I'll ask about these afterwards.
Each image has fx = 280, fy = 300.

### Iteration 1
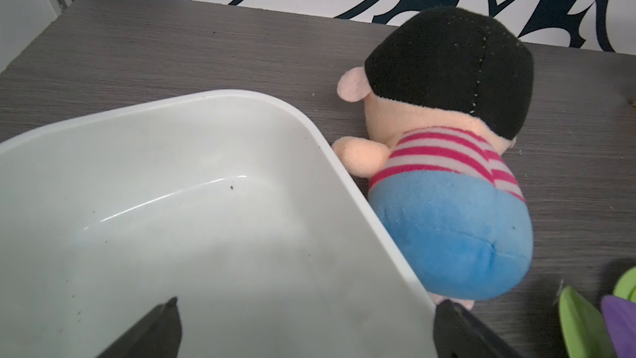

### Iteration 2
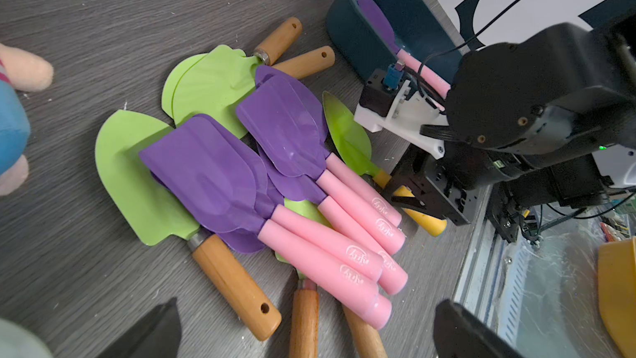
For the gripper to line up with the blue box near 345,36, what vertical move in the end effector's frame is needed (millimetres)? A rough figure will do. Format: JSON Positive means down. {"down_mm": -62}
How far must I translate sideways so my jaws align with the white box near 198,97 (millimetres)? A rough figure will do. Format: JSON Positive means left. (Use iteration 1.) {"left_mm": 56}
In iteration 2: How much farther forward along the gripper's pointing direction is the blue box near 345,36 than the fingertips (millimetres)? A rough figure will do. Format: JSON {"estimate_mm": 322}
